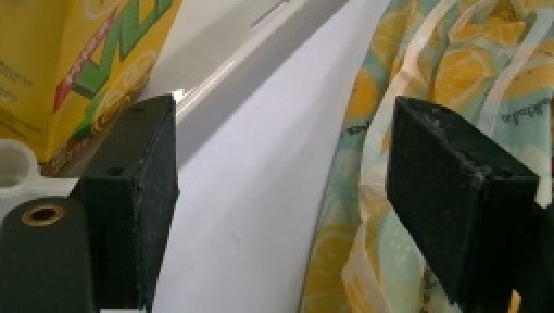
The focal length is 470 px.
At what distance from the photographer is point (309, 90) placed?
233 mm

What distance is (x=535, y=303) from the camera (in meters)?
0.075

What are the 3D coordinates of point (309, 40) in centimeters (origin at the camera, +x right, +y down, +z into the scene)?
(1.7, -6.2, 24.9)

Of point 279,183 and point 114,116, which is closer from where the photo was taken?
point 114,116

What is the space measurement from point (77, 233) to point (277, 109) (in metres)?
0.162

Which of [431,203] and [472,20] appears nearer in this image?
[431,203]

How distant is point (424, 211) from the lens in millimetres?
94

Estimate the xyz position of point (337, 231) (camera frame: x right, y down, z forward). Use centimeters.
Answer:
(2.3, 2.9, 18.9)

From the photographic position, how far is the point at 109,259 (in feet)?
0.247

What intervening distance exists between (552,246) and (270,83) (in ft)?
0.545

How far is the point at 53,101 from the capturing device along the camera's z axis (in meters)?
0.108

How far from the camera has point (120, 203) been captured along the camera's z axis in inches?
2.84

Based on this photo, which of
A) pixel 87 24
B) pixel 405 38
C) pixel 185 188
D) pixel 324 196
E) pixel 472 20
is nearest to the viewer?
pixel 87 24

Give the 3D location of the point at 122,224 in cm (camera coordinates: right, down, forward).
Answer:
(-2.4, 1.1, 7.3)

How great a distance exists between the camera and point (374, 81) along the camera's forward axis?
0.800 ft

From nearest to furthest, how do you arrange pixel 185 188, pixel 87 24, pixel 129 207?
pixel 129 207, pixel 87 24, pixel 185 188

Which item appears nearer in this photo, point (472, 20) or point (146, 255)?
point (146, 255)

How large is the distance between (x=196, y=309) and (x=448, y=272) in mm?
105

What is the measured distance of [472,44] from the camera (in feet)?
0.714

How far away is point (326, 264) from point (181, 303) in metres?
0.056

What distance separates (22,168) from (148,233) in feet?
0.219

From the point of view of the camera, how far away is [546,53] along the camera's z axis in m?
0.186

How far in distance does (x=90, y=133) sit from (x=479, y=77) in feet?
0.509
